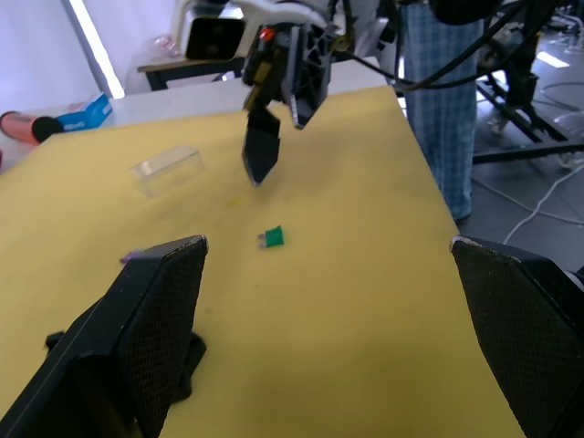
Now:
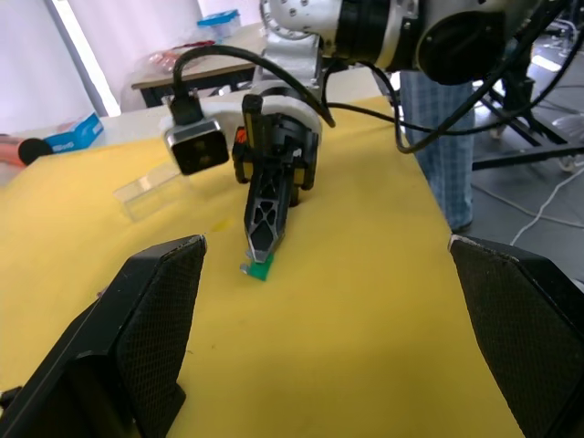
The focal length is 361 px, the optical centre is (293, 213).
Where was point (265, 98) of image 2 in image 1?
moved
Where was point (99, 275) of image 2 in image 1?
[118, 245]
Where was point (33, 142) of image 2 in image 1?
[45, 120]
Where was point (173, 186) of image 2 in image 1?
[187, 166]
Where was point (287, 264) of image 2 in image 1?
[297, 238]
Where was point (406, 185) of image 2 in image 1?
[409, 170]
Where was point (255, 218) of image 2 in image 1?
moved
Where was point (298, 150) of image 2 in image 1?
moved
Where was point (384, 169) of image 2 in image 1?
[388, 155]
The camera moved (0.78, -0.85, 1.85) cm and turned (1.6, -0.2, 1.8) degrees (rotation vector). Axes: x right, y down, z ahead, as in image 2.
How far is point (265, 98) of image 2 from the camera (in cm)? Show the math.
In image 1: it moved, so can't triangulate
Depth ≈ 25.9 cm
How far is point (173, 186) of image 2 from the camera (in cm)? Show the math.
In image 1: (187, 166)
Lens distortion: small
With the camera's turn undone = (187, 166) rotated by (-1.6, 0.2, -1.8) degrees = (187, 180)
Disparity in x = 187 − 173 = 14 px
Pixels from centre = 187 − 293 = -106 px
Depth = (focal length × move right − pixels from centre × move ahead) / disparity = (361 × 0.78 − (-106) × 1.85) / 14 = (281.58 − (-196.1)) / 14 = 477.68 / 14 = 34.1 cm
